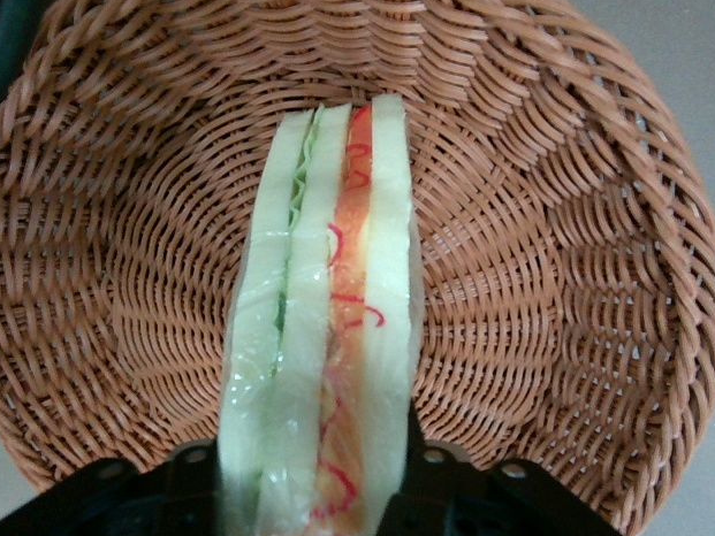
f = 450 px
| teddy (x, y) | No teddy in this image. |
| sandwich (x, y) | 326,292 |
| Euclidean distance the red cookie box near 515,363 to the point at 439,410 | Not in view. |
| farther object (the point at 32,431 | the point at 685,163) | The point at 32,431. |
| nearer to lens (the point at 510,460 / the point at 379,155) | The point at 510,460. |
